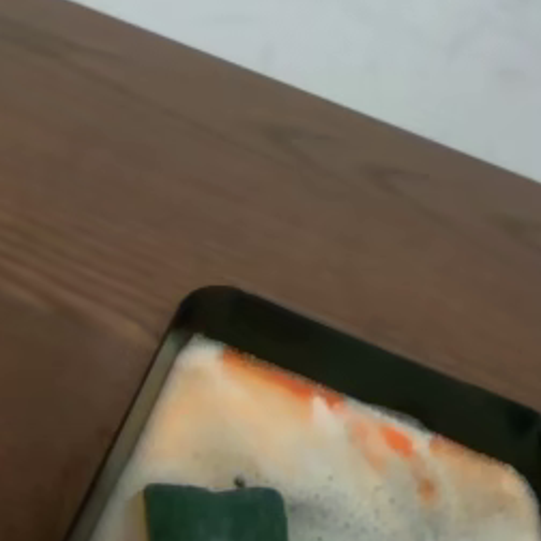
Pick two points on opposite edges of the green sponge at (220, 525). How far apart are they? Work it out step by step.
True size ≈ 4.7 cm
Edges: (147, 525), (286, 525)
Size in the image = 286 - 147 = 139 px
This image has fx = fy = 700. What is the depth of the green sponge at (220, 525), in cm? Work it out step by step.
Distance from the camera = focal length × true size / size in the image = 700 × 4.7 / 139 = 23.7 cm
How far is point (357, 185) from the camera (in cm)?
51.4
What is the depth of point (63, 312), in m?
0.327
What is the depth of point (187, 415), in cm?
29.2
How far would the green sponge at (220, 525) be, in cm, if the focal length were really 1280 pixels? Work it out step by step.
Distance from the camera = focal length × true size / size in the image = 1280 × 4.7 / 139 = 43.3 cm
